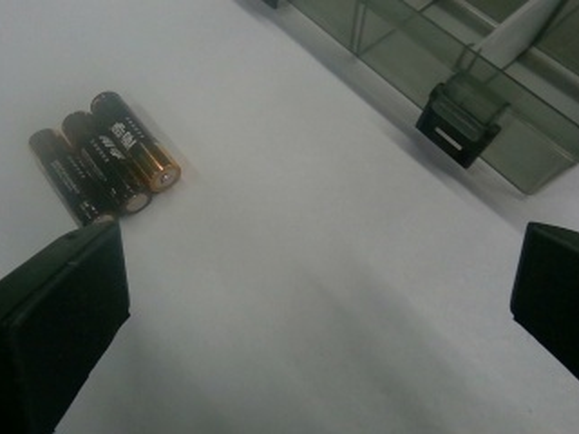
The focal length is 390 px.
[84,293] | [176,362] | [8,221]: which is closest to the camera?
[84,293]

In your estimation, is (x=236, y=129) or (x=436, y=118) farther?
(x=236, y=129)

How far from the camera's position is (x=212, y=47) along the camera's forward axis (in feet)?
0.616

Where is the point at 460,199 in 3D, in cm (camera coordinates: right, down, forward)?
(6.7, -0.7, 15.7)

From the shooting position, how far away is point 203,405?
0.429 feet

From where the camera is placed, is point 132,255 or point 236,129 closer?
point 132,255

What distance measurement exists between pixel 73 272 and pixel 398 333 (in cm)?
10.8

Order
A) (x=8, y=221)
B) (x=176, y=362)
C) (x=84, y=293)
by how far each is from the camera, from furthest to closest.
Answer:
(x=8, y=221)
(x=176, y=362)
(x=84, y=293)

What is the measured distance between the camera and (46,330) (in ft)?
0.201

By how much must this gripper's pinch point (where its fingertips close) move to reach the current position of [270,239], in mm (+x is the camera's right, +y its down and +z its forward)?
(-13, 2, 40)

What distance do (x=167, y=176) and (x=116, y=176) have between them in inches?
0.74

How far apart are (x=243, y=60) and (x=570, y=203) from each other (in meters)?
0.151

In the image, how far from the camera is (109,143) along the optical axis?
15.4 centimetres

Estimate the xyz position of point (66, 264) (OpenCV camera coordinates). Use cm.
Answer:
(-4.0, 0.8, 6.8)

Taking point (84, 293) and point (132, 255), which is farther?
point (132, 255)

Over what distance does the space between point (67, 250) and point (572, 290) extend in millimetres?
98

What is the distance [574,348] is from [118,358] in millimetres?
132

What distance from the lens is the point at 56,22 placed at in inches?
7.71

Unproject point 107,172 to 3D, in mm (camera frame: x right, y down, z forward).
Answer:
(-70, -17, 148)

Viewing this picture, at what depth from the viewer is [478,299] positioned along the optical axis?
142 millimetres

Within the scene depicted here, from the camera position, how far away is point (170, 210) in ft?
0.516

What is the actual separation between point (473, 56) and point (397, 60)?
0.036m

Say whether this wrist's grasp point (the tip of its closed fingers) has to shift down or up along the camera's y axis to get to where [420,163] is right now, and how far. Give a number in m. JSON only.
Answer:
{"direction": "up", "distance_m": 0.028}

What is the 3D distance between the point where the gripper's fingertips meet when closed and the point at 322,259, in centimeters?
3.8

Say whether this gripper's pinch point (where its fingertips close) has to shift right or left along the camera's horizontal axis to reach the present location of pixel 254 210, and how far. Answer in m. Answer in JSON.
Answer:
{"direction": "left", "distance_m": 0.020}

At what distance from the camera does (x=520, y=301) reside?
9.1cm

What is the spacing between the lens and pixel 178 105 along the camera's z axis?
176 mm
